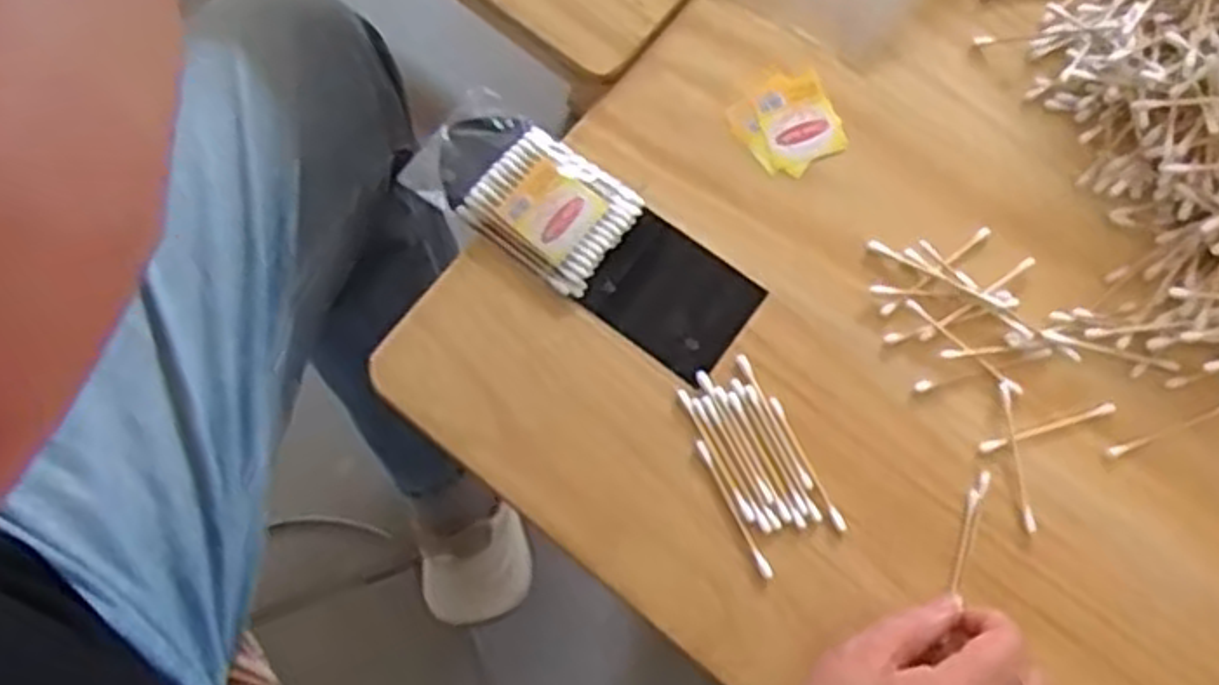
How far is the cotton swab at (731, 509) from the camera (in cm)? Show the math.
Opposite edges: (698, 439), (769, 581)
Actual size ~ 7.6 cm
Size in pixels = sqrt((769 - 698)**2 + (581 - 439)**2) = 159 px
Focal length ~ 1050 px
Distance = focal length * actual size / size in pixels = 1050 * 7.6 / 159 = 50.2 cm
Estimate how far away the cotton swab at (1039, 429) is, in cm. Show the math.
Opposite edges: (977, 451), (1116, 405)
Actual size ~ 7.1 cm
Size in pixels = sqrt((1116 - 977)**2 + (451 - 405)**2) = 146 px
Distance = focal length * actual size / size in pixels = 1050 * 7.1 / 146 = 51.1 cm
